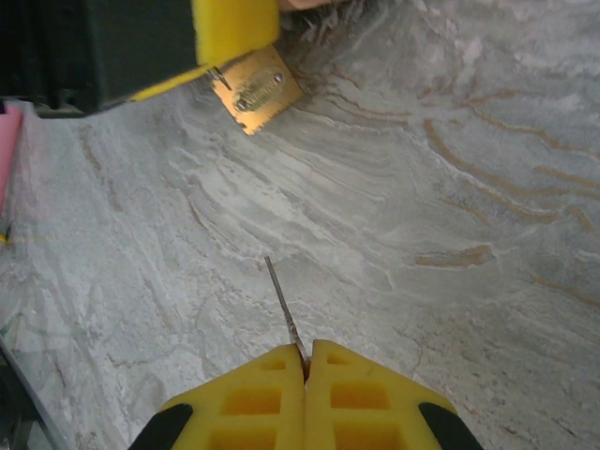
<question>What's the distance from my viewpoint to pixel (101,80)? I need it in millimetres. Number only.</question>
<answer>88</answer>
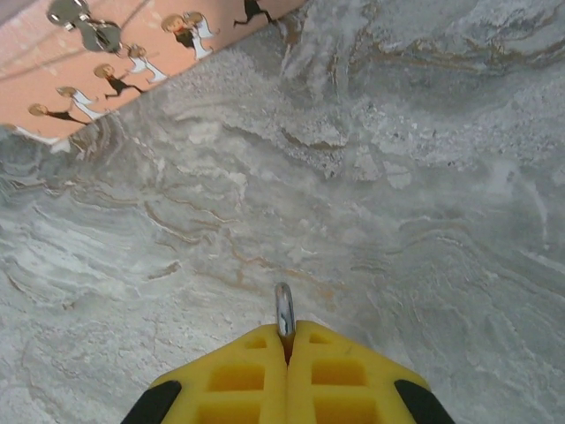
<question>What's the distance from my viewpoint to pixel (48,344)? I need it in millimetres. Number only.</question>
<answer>235</answer>
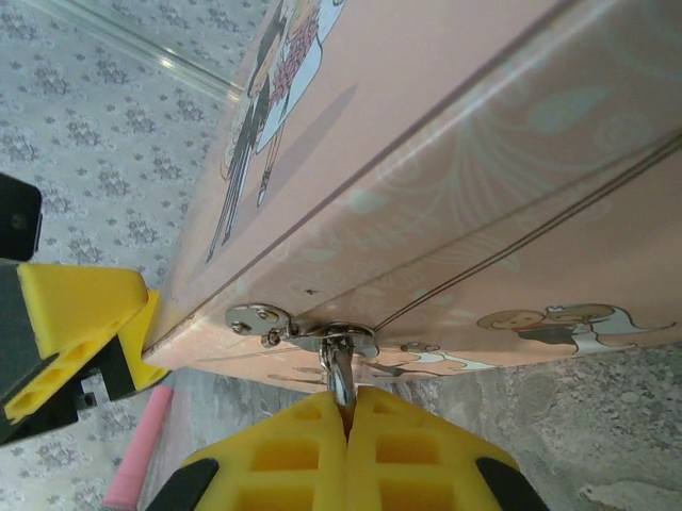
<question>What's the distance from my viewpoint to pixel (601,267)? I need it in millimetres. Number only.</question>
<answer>66</answer>
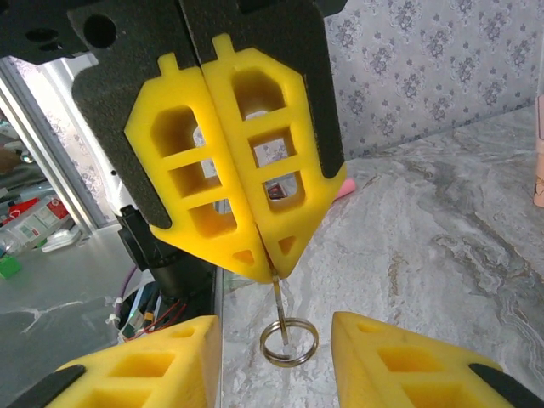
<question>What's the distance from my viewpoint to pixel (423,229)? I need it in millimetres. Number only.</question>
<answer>418</answer>
